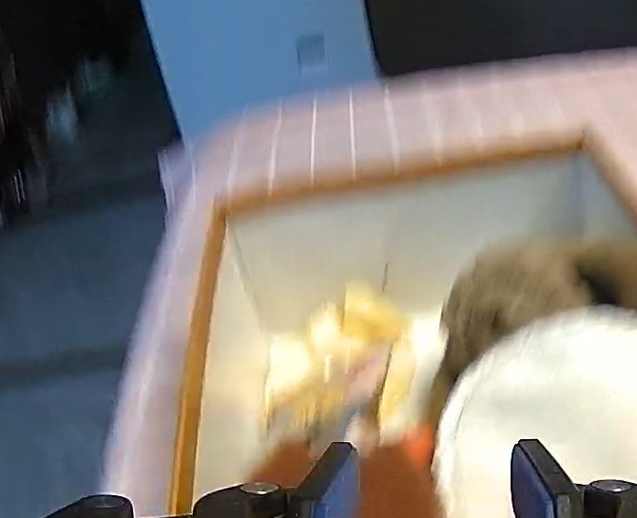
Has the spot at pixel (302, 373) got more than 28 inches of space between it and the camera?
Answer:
No
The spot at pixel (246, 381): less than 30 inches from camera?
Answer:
Yes
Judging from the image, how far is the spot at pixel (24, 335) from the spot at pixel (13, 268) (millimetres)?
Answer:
398 millimetres or so.
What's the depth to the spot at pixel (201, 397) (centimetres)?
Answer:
About 29.1 centimetres from the camera.
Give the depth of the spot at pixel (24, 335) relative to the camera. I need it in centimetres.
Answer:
The depth is 183.8 centimetres.
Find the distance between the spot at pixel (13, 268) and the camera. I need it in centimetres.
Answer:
About 215.0 centimetres.
